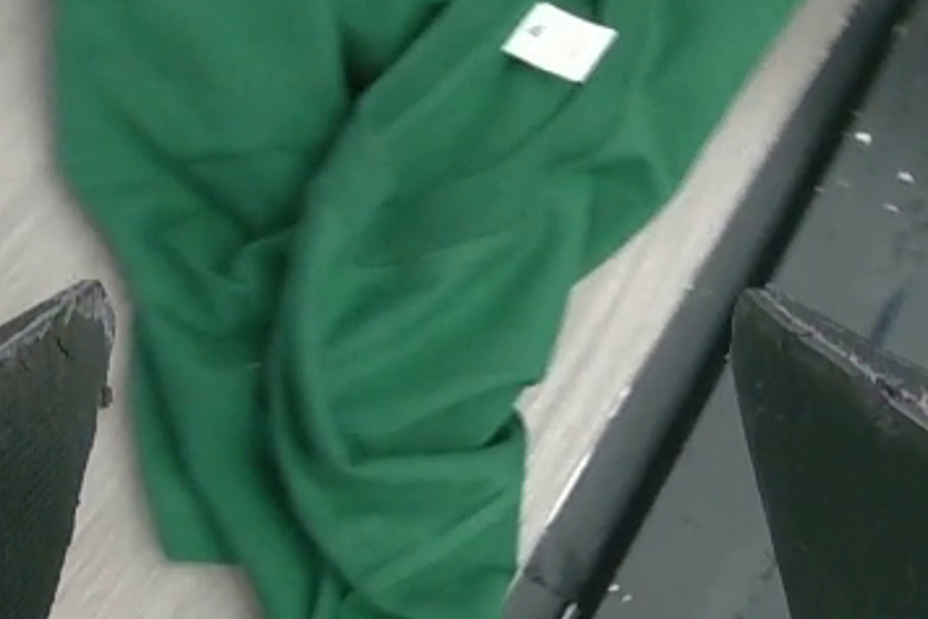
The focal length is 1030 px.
How far apart are the fingertips and the shirt at (414, 411)? Roughly 7.7 inches
